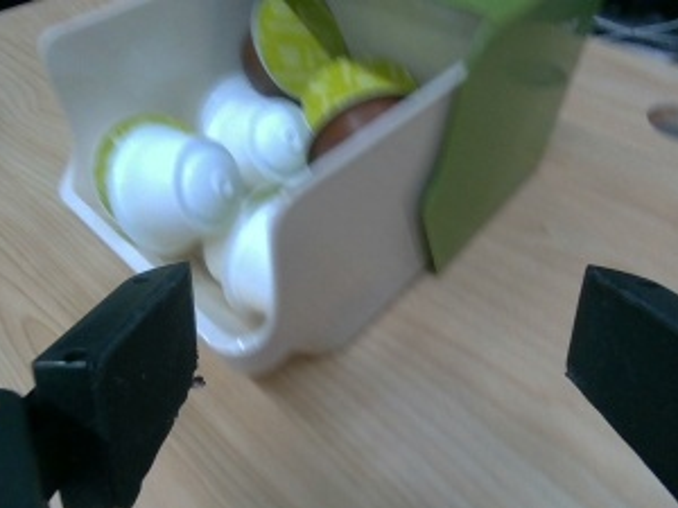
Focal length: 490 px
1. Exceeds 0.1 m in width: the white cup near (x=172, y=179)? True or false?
false
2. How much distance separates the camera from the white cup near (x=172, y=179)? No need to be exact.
roughly 0.18 m
